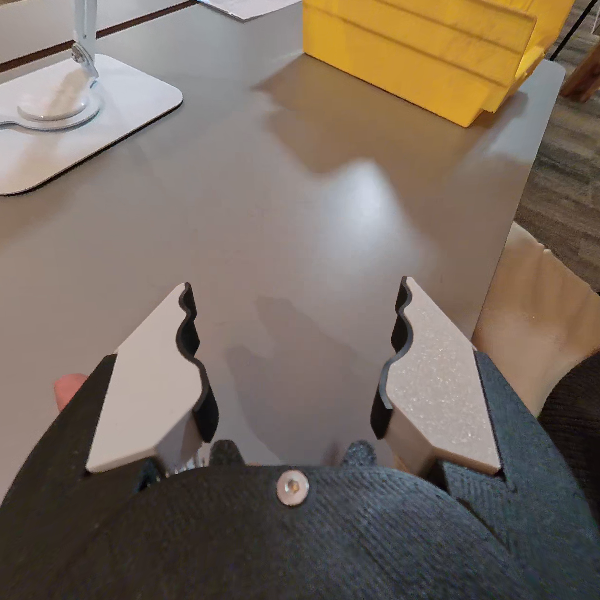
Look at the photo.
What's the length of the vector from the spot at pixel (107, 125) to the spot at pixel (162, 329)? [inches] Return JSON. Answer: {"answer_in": 12.2}
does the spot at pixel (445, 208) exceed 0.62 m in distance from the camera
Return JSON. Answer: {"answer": false}
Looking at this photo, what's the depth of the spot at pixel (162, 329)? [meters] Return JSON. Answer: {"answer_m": 0.094}
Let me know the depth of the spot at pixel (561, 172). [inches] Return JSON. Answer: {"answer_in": 62.1}
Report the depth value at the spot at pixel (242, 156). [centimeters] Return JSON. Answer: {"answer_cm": 28.4}
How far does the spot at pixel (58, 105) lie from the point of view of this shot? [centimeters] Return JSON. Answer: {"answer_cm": 27.9}
